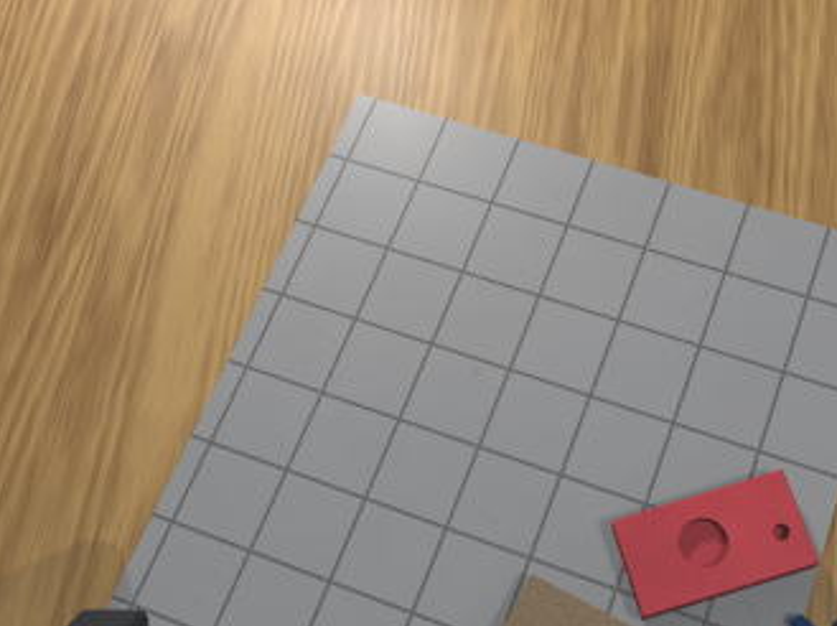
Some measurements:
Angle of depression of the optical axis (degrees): 64
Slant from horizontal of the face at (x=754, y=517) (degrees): 0
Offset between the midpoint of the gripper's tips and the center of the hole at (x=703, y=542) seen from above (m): 0.104
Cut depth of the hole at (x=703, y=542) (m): 0.006
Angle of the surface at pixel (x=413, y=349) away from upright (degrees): 90
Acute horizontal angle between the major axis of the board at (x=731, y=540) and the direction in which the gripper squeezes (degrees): 17
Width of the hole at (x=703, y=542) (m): 0.023
